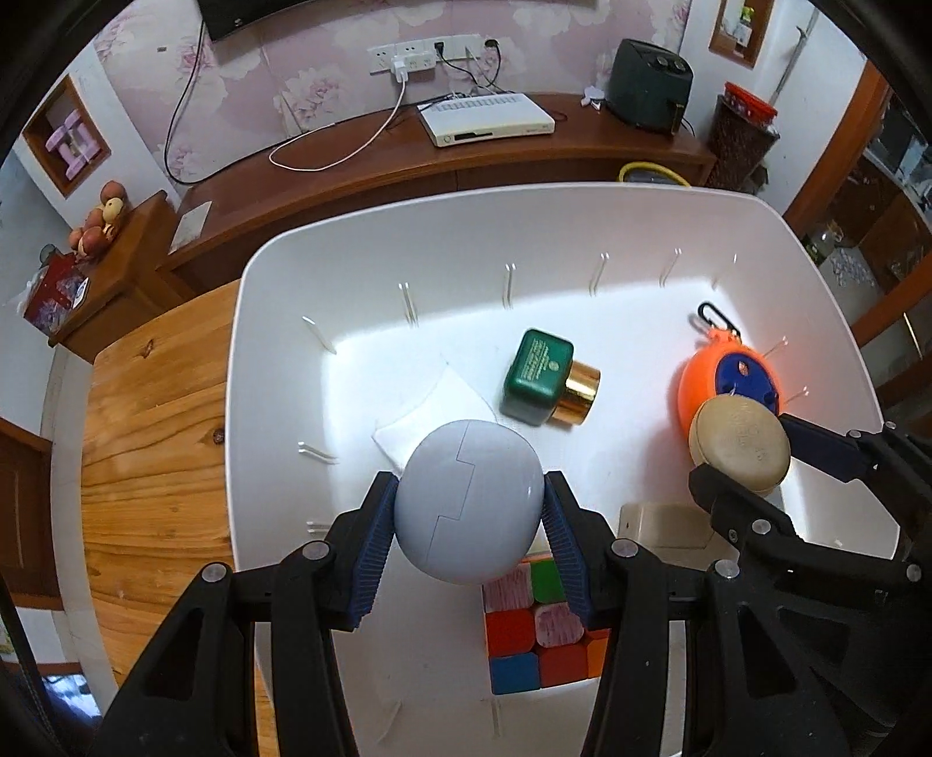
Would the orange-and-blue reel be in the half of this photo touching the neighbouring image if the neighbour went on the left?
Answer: no
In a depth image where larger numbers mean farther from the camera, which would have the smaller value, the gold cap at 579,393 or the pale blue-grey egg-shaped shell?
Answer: the pale blue-grey egg-shaped shell
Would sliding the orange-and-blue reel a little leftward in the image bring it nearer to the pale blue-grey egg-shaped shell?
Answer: yes
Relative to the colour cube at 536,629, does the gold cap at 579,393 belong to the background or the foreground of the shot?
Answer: the background
